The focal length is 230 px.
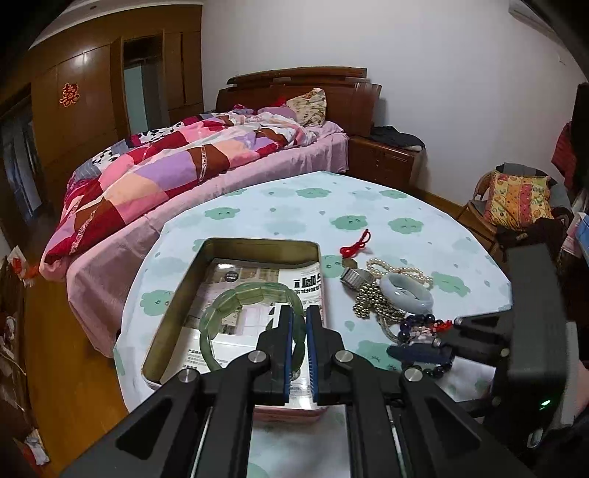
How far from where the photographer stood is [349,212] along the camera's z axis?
41.3 centimetres

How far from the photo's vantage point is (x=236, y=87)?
2.12 meters

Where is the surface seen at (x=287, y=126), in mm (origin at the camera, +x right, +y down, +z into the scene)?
(-61, -831, 1313)

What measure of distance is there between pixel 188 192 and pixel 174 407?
916 mm

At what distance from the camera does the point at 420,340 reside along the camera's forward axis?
0.712 ft

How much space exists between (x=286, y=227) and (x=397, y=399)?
333 millimetres

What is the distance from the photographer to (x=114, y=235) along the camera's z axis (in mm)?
603

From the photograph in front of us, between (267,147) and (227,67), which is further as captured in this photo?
(227,67)

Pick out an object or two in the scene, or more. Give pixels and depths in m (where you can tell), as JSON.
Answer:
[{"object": "open pink tin", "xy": [258, 245], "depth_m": 0.286}, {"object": "green bracelet", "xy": [236, 313]}]

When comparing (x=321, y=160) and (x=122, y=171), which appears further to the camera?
(x=321, y=160)

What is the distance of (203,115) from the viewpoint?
1.93 meters

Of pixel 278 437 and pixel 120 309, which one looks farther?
pixel 120 309

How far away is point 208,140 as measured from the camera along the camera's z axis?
103.7 centimetres

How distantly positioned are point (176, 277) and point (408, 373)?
0.969 ft

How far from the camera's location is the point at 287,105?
1.65 metres

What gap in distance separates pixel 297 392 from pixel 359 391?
117mm

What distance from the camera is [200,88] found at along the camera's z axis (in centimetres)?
258.4

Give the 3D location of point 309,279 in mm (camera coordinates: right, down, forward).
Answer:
(15, 32, 280)
